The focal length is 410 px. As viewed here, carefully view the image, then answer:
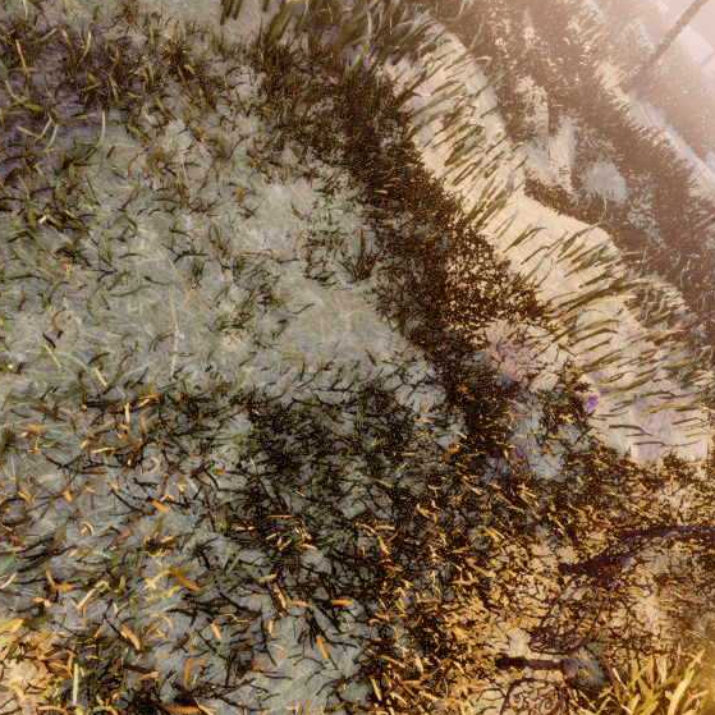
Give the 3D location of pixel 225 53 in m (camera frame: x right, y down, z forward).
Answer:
(-1.90, -4.42, 6.21)

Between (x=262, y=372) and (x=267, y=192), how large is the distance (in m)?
2.59

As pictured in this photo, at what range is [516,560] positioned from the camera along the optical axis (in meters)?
6.38

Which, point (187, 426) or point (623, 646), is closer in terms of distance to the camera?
point (187, 426)

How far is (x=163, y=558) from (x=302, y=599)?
53.5 inches

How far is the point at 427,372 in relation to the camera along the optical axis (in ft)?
20.3

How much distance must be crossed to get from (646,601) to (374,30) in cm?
1261

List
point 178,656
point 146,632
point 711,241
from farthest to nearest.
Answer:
point 711,241
point 178,656
point 146,632

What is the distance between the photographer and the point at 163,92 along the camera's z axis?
5.12 m

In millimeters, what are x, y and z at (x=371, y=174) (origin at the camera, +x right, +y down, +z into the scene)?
(262, -3162, 7225)

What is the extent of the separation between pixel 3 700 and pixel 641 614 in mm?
8771

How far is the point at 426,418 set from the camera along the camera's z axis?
5.89 metres

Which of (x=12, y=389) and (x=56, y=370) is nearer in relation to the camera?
(x=12, y=389)

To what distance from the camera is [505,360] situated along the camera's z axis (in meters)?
7.09

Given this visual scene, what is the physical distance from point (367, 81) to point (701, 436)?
12.6m

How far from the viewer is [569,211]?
1422 cm

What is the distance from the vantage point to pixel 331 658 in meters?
3.90

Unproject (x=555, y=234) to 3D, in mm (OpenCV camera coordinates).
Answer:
(5403, -3316, 11028)

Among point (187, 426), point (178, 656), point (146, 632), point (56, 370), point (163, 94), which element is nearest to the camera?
point (146, 632)

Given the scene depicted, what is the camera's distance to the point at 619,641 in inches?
242

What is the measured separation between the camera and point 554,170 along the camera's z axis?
15.2 meters

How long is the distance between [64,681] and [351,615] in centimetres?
254

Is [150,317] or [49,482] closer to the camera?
[49,482]
